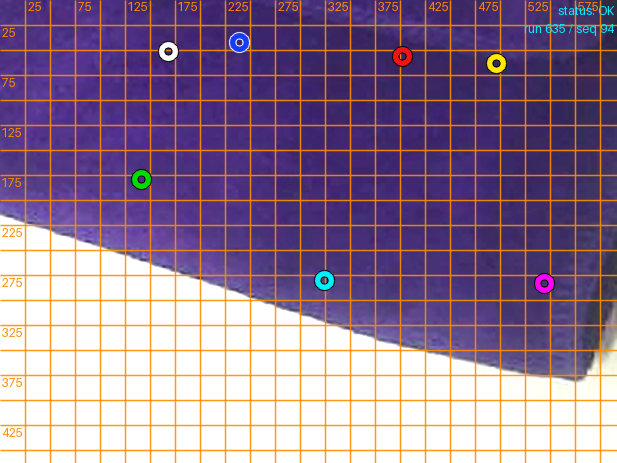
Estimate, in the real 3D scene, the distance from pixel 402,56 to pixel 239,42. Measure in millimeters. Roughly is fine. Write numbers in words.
thirty-nine millimetres

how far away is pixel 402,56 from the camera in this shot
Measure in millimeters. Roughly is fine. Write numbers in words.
two hundred sixty-nine millimetres

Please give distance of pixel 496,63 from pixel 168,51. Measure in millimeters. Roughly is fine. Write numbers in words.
seventy-nine millimetres

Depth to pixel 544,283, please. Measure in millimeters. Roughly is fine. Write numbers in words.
two hundred sixty-four millimetres

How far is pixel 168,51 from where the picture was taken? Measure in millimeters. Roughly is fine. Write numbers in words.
two hundred eighty-five millimetres

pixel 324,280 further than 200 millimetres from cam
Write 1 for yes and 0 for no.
1

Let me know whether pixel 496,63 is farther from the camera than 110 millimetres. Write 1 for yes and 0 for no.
1

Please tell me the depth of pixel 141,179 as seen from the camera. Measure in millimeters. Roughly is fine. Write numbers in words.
two hundred eighty-nine millimetres

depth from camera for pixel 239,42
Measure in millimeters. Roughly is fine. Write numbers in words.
two hundred seventy-nine millimetres

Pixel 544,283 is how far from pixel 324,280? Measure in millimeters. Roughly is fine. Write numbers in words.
forty-nine millimetres

